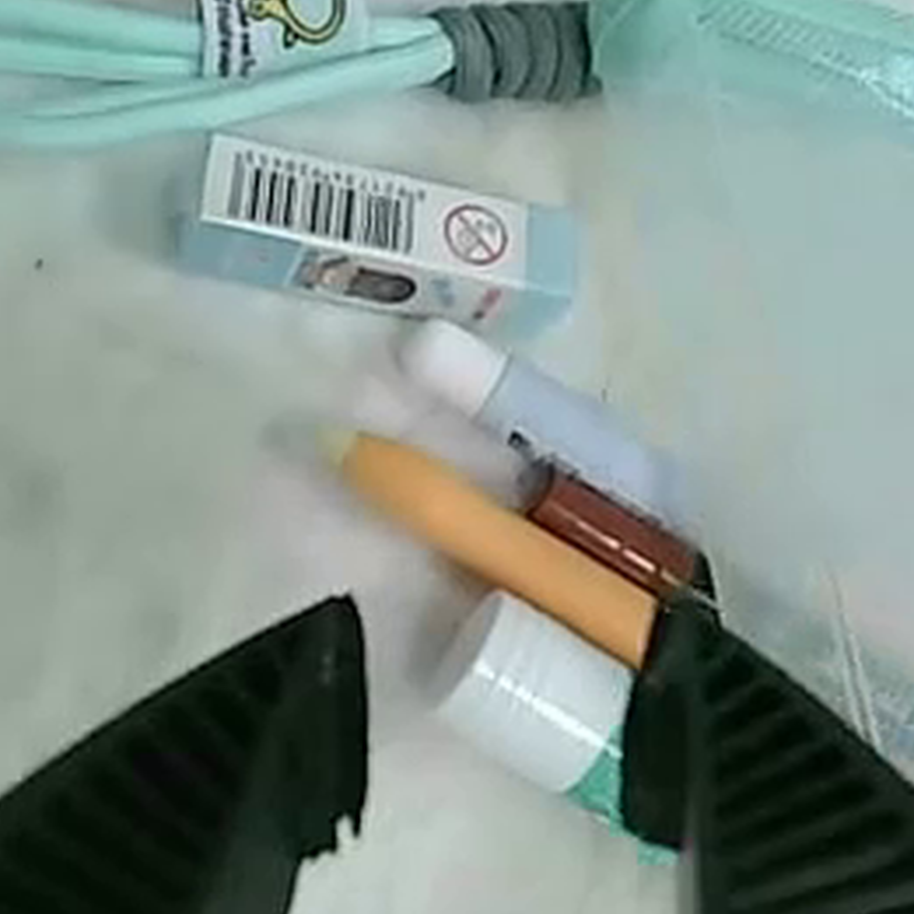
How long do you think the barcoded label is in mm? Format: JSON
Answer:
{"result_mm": 57}
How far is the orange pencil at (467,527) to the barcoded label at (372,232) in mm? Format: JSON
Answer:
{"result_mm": 44}
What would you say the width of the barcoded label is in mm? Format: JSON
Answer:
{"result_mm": 20}
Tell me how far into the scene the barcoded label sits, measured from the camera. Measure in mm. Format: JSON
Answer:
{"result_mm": 226}
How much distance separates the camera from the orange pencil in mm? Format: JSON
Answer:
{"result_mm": 218}
